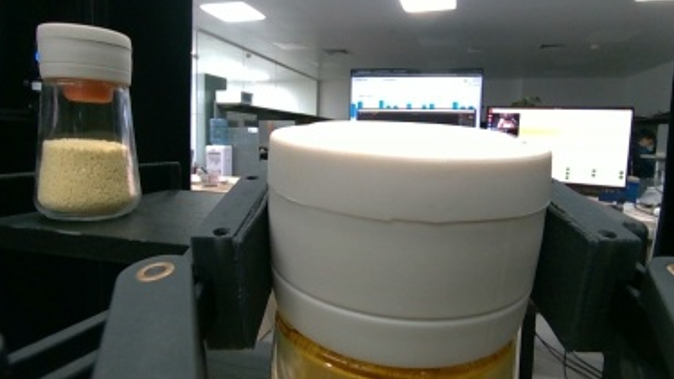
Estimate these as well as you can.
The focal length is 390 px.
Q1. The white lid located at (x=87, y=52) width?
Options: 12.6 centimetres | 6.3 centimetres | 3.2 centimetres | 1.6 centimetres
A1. 3.2 centimetres

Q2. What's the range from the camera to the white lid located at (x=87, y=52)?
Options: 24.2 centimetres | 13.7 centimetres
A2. 24.2 centimetres

